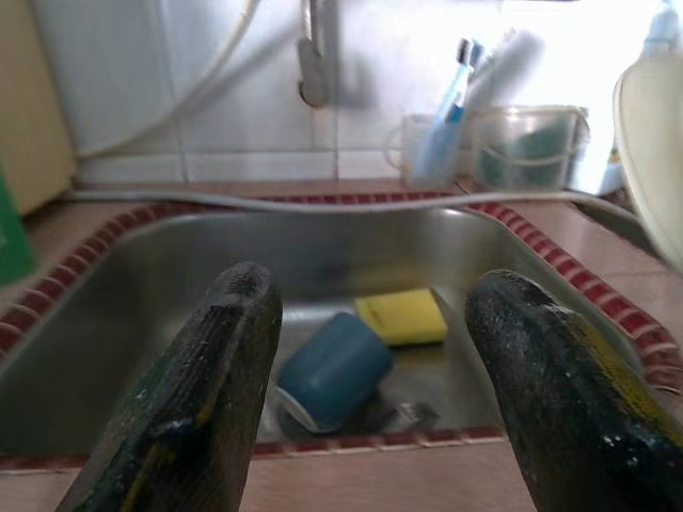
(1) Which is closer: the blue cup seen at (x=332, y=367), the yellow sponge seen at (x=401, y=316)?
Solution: The blue cup
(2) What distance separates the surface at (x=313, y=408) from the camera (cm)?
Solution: 36.7 centimeters
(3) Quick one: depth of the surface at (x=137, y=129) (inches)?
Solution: 19.8 inches
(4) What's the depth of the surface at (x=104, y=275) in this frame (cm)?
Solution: 37.8 centimeters
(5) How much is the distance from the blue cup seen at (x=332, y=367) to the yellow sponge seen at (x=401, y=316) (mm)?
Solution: 141 millimeters
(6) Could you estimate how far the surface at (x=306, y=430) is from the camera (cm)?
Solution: 38.6 centimeters
